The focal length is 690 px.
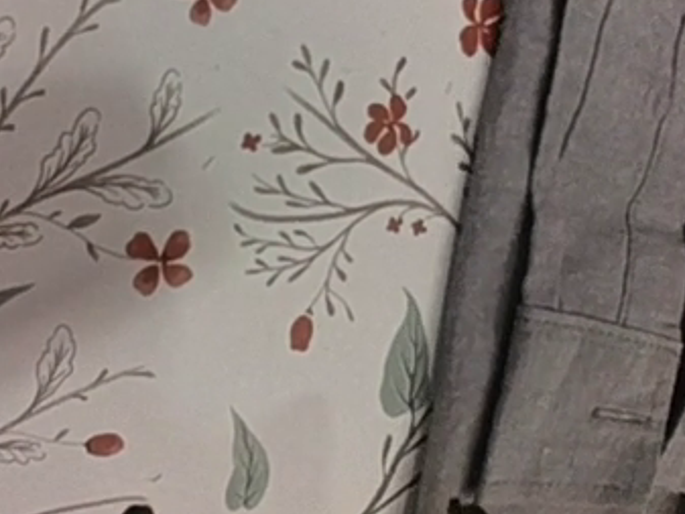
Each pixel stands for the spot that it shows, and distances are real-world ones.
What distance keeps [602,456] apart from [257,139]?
12.9 centimetres

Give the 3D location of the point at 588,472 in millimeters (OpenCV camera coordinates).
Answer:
(70, 62, 184)

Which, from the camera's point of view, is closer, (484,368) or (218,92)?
(218,92)

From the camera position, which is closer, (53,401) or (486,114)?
(53,401)

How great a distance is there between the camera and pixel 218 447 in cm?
15.0

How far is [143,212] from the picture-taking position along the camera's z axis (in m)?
0.13

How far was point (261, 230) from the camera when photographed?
5.66 inches

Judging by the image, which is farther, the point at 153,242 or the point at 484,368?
the point at 484,368

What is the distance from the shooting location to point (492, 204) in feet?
0.53

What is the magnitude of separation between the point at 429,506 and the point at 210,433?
0.204 feet

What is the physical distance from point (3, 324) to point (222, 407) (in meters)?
0.05

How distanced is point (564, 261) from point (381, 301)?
0.158 feet

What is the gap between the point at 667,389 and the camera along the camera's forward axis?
0.605 feet

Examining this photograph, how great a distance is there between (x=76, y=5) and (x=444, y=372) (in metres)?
0.12

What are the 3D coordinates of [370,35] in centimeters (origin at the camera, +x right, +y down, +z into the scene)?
(0.6, -4.8, 14.5)

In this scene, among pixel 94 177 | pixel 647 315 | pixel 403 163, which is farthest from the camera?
pixel 647 315

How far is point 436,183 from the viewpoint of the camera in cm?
16.0

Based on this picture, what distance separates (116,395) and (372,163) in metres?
0.07

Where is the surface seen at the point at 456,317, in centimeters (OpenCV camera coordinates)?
(2.8, 1.5, 16.7)

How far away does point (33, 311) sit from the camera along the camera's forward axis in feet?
0.41

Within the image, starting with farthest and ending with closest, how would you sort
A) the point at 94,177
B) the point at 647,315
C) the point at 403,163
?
the point at 647,315
the point at 403,163
the point at 94,177

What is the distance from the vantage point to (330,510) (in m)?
0.17

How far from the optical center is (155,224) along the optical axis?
134 mm
